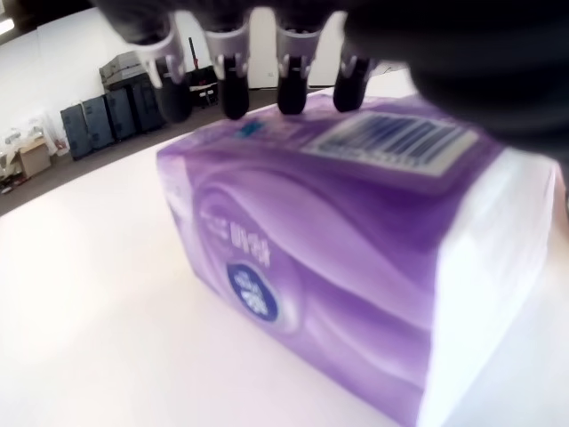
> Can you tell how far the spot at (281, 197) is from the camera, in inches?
3.2in
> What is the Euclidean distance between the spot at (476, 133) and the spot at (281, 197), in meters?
0.045m
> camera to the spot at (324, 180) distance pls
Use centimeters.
7.2cm
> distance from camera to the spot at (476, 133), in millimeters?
67mm
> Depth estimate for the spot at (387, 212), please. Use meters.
0.060m
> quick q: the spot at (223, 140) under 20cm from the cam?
Yep
